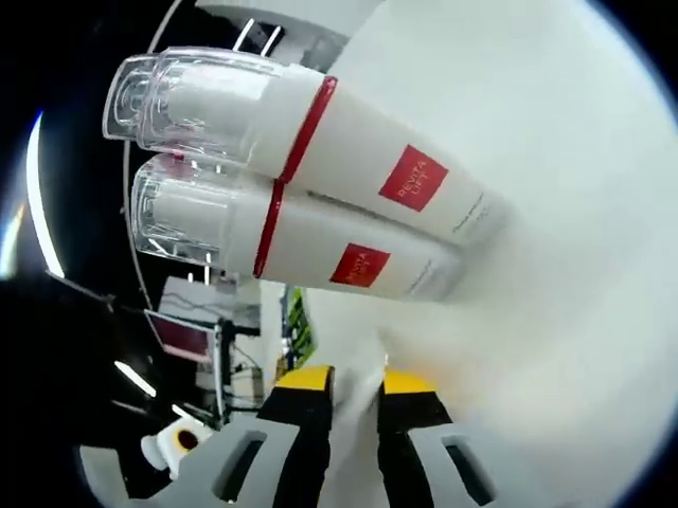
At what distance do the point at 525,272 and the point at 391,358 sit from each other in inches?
3.37

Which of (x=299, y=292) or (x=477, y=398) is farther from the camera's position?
(x=299, y=292)

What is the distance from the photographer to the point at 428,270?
82 millimetres

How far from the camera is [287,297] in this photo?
330 mm

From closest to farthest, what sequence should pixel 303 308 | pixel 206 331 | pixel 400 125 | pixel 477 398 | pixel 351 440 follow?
pixel 400 125 → pixel 477 398 → pixel 351 440 → pixel 303 308 → pixel 206 331

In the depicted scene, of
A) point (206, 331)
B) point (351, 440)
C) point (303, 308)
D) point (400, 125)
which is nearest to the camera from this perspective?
point (400, 125)

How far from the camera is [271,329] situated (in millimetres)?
428

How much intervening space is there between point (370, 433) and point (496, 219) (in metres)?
0.144

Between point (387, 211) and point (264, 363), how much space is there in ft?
1.748

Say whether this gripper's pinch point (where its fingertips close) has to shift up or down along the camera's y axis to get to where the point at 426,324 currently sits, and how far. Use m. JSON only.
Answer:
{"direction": "up", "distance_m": 0.026}

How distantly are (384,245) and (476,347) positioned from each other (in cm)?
5.7

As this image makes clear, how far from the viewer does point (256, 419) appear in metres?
0.058

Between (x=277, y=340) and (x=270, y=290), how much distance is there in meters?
0.153

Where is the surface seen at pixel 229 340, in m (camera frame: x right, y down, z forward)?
(-0.409, 0.250, 0.633)

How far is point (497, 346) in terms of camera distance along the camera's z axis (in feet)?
0.227

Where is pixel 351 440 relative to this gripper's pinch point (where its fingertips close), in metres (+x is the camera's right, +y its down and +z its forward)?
(-0.013, 0.079, 0.005)

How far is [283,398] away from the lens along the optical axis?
0.245 ft

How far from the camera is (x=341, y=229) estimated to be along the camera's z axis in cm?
6.2

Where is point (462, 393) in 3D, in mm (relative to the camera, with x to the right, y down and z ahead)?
(46, 55, 76)

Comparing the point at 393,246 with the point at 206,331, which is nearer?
the point at 393,246

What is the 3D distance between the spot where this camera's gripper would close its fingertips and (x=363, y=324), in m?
0.027

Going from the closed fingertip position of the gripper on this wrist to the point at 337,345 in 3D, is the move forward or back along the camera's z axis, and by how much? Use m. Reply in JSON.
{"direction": "forward", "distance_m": 0.050}

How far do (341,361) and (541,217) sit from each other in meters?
0.162

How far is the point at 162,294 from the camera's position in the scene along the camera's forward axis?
9.209 ft

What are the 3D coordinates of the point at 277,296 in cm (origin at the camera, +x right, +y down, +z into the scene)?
(-15.0, 6.3, 42.2)

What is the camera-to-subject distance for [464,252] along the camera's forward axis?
91mm

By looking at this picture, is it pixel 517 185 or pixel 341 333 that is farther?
pixel 341 333
